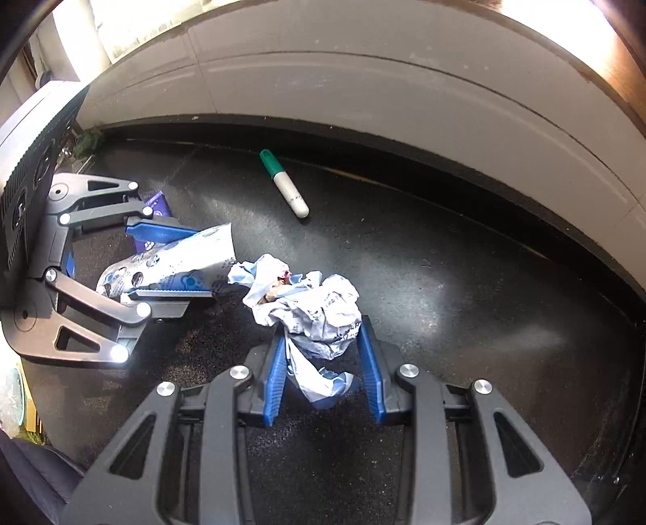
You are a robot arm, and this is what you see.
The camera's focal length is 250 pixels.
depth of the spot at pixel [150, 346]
Depth: 16.3 cm.

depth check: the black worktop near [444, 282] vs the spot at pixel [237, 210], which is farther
the spot at pixel [237, 210]

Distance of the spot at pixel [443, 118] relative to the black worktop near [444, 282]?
It comes to 12.4 cm.

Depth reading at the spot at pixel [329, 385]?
The depth is 10.2 cm.

